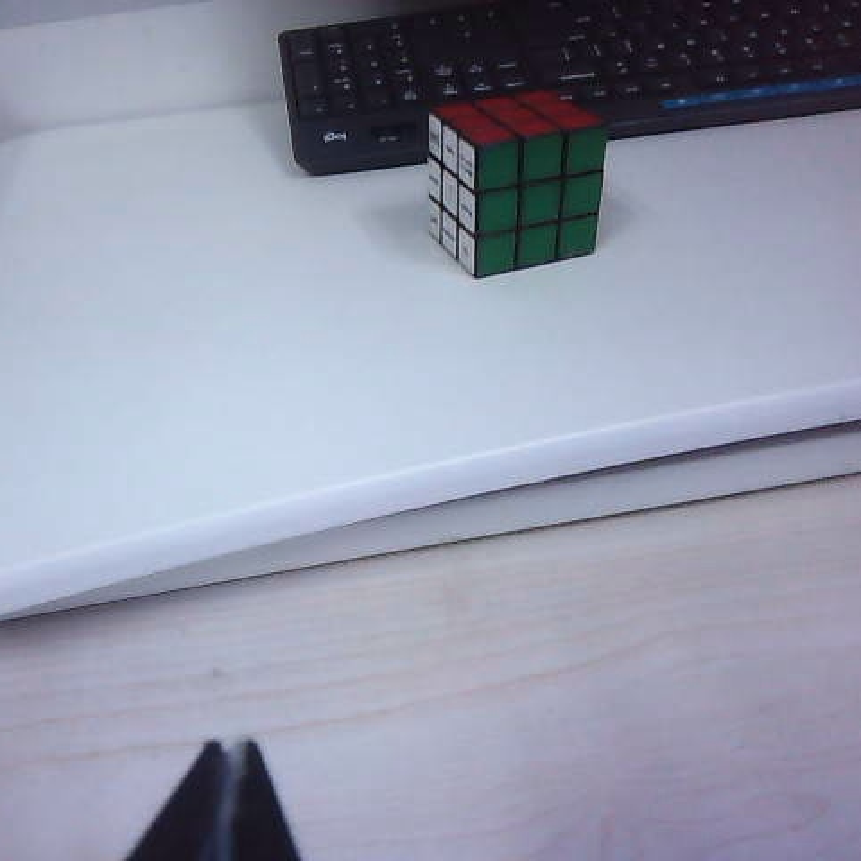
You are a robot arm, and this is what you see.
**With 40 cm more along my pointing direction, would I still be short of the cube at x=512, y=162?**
no

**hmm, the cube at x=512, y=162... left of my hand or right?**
Right, I think.

